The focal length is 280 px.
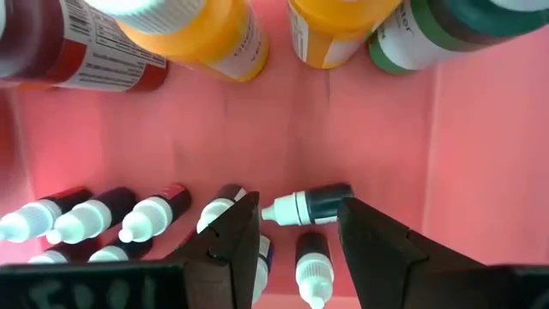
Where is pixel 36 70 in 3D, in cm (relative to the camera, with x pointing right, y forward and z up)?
(-7.1, 8.1, 2.6)

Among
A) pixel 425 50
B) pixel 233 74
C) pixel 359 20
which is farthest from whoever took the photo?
pixel 233 74

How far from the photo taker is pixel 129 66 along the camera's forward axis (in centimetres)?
11.8

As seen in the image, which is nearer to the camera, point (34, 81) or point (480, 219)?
point (34, 81)

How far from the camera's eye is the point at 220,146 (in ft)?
0.510

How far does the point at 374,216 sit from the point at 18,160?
0.673 feet

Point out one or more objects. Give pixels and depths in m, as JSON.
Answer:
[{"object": "small dark bottle", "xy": [309, 204], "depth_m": 0.135}, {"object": "tray floor", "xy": [292, 129], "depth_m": 0.150}]

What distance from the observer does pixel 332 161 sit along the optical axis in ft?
0.497

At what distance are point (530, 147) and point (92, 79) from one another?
206 mm

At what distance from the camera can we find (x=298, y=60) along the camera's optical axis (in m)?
0.144

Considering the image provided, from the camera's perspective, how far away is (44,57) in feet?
0.262

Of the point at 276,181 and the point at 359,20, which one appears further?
the point at 276,181

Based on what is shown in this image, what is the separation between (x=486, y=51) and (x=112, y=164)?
21.0 centimetres

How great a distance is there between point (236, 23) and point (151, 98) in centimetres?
9.5

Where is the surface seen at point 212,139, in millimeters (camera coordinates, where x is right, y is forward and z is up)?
(-36, 155, 10)

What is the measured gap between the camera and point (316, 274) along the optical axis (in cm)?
12.2

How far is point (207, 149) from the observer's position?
15.6 cm

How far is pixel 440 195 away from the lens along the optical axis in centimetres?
15.0
